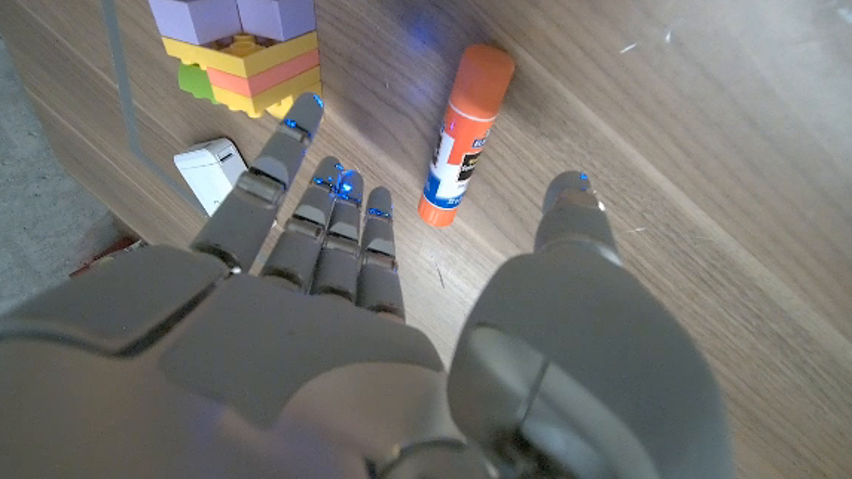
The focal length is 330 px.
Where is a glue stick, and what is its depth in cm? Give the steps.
Location: (464, 137)
Edge pixels: (434, 225), (493, 47)
Size in the image = √((493 - 434)² + (225 - 47)²) = 188 px
Real size ≈ 10.4 cm
Distance = focal length · real size / size in the image = 330 · 10.4 / 188 = 18.3 cm
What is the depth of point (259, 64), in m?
0.18
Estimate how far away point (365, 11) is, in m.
0.19
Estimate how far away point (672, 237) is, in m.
0.18
